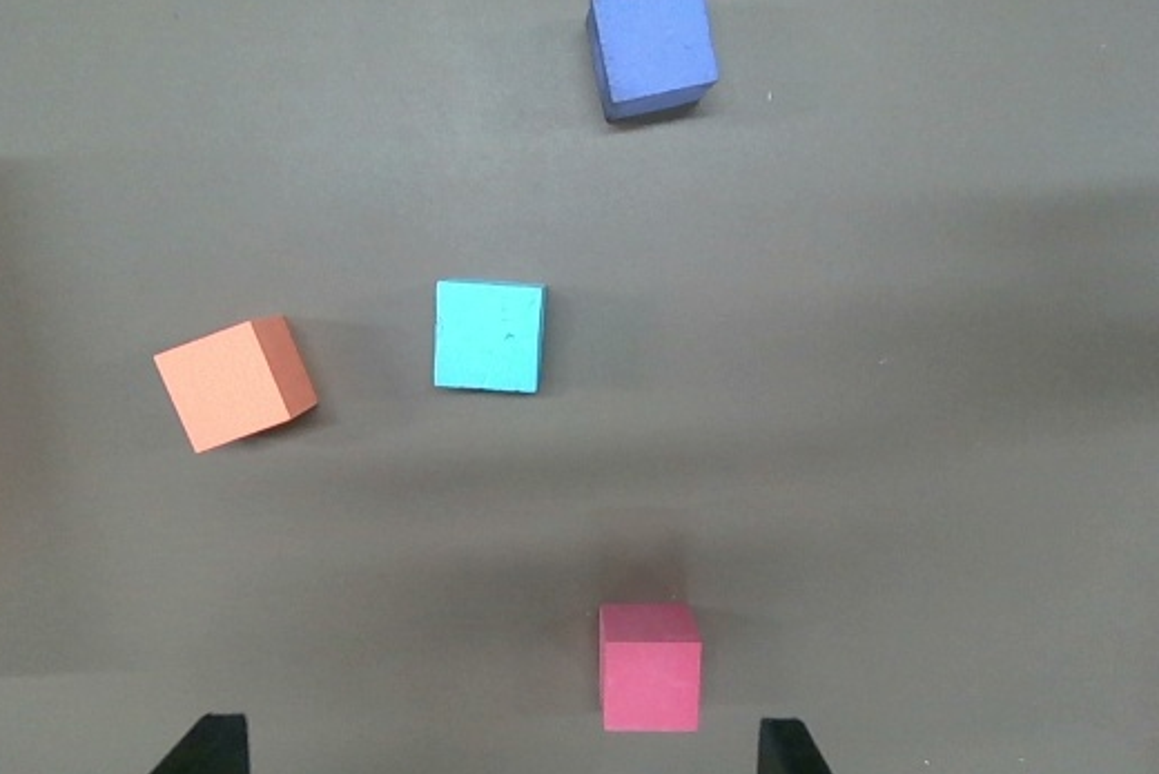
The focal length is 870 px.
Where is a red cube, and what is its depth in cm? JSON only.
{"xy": [649, 665], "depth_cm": 51.9}
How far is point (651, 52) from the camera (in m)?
0.458
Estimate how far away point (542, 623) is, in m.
0.577
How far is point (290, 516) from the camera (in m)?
0.562
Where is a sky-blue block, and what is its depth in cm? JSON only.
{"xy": [491, 335], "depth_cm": 48.2}
